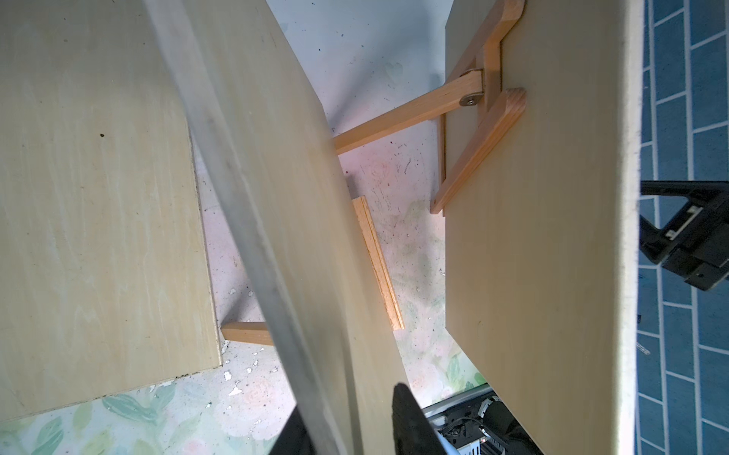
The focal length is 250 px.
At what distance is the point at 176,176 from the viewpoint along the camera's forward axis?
32.2cm

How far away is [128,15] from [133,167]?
6.65 inches

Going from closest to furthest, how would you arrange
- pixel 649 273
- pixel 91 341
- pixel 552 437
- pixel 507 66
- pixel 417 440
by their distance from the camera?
pixel 417 440, pixel 552 437, pixel 507 66, pixel 91 341, pixel 649 273

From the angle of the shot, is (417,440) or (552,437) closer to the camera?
(417,440)

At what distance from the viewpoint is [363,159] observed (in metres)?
0.414

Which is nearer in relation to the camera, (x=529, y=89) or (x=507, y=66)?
(x=529, y=89)

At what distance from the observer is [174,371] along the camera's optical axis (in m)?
0.325

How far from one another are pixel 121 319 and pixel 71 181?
0.157 m

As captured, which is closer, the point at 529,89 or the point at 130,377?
the point at 529,89

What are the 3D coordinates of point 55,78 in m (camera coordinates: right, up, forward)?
(-0.333, 0.173, 0.283)

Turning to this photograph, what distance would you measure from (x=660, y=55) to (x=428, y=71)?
417 mm

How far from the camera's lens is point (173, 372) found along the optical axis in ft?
1.065

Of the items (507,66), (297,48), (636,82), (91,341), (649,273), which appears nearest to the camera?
(636,82)

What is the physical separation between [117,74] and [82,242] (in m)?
0.189

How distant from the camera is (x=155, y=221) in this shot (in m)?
0.315

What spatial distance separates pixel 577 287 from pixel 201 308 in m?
0.382

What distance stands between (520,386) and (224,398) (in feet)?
1.175

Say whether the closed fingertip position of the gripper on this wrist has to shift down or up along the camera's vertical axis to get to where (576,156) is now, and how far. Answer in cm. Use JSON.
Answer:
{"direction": "up", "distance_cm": 9.5}

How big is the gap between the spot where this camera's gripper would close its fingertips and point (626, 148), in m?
0.152

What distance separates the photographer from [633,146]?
0.114 meters

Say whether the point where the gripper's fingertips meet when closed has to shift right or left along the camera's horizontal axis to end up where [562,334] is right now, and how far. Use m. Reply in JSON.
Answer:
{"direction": "right", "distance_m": 0.122}

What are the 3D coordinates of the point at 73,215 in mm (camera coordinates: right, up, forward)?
(-321, 31, 289)

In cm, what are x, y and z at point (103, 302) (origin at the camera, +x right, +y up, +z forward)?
(-29.8, -6.3, 30.0)

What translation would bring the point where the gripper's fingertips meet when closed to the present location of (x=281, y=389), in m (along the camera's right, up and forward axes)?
(-0.110, -0.151, 0.282)

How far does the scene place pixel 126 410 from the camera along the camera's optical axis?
0.314 metres

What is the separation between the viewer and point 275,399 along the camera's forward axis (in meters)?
0.374

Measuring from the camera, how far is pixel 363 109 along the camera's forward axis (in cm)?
41.2
